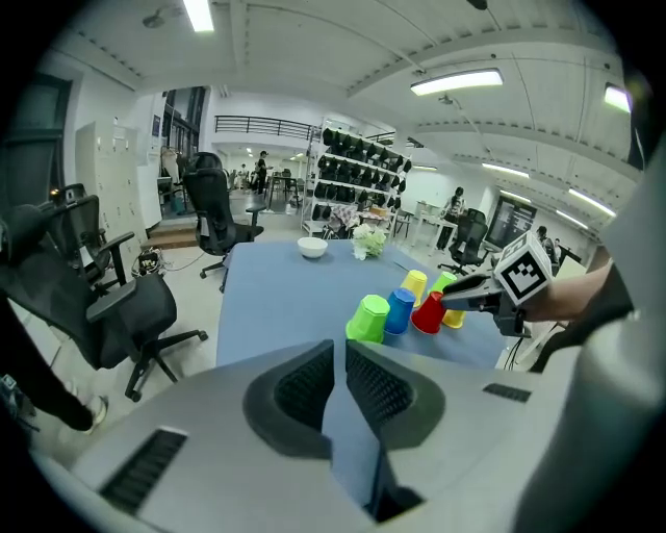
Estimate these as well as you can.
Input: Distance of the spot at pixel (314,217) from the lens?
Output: approx. 100.9 inches
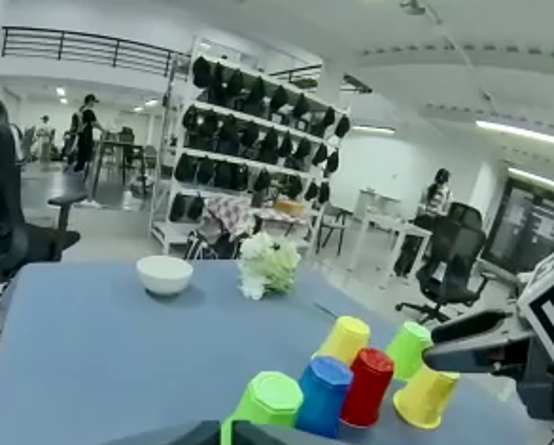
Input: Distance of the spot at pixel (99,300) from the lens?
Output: approx. 15.6 inches
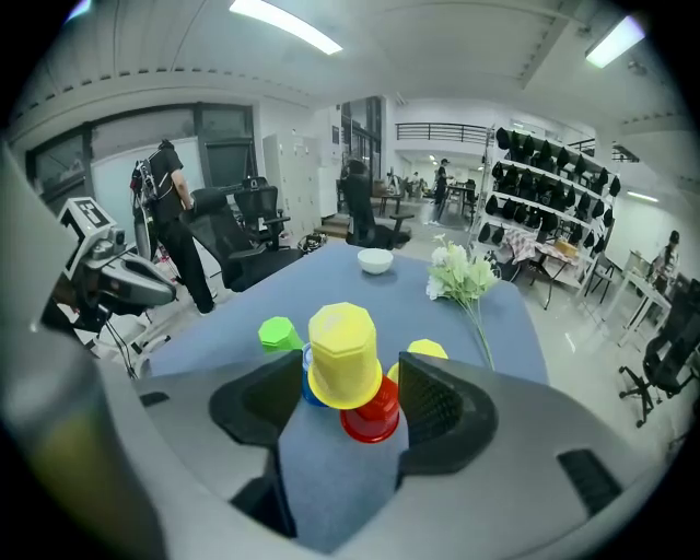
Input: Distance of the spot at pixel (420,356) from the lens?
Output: approx. 3.0 inches
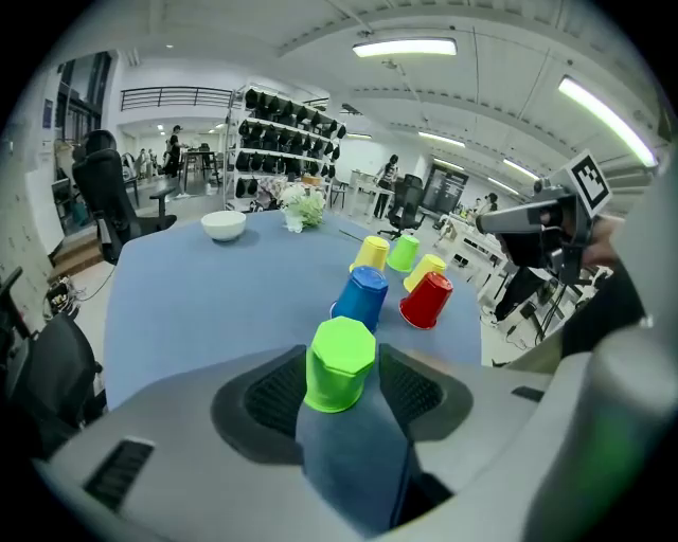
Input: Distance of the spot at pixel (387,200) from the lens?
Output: approx. 137.8 inches
